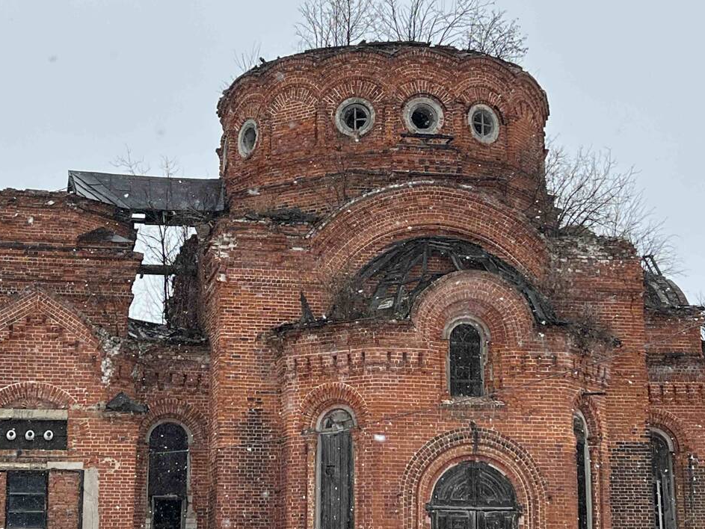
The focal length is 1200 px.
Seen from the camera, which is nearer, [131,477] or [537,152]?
[131,477]

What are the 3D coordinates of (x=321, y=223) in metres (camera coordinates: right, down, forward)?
(-0.53, -0.68, 20.07)

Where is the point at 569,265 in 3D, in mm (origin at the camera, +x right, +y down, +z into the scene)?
(3775, 19, 20942)

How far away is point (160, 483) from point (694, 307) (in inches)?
407

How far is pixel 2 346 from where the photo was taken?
1864 centimetres

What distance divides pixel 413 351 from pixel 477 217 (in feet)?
11.9

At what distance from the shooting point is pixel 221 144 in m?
25.8

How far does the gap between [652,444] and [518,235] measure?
15.5ft

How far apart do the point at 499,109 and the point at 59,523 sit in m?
11.4

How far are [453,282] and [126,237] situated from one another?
7412 mm

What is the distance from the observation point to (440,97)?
2290cm

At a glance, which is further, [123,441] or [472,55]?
[472,55]

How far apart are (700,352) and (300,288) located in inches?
311

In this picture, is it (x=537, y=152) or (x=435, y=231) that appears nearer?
(x=435, y=231)

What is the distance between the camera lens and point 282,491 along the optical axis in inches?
734

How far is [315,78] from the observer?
23.0 m

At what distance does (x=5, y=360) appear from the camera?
18614 millimetres

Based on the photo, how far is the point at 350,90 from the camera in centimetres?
2287

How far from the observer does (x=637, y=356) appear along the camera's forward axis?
2070 cm

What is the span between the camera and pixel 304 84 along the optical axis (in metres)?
23.1

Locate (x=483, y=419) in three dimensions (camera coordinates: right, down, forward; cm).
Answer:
(197, 233, 1804)
